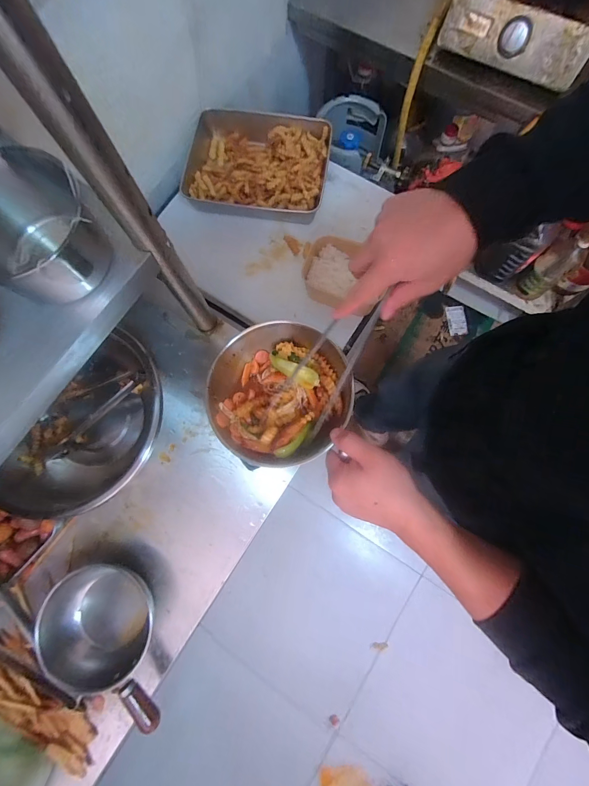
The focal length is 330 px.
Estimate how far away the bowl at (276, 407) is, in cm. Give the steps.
Edges: (205, 394), (353, 394)
Actual span ≈ 19.4 cm
Span in pixels = 353 - 205 = 148 px
Depth = focal length * actual span / span in pixels = 330 * 19.4 / 148 = 43.3 cm
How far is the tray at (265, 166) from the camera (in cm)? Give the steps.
Edges: (189, 154), (327, 173)
Actual span ≈ 30.3 cm
Span in pixels = sqrt((327 - 189)^2 + (173 - 154)^2) = 139 px
Depth = focal length * actual span / span in pixels = 330 * 30.3 / 139 = 71.9 cm
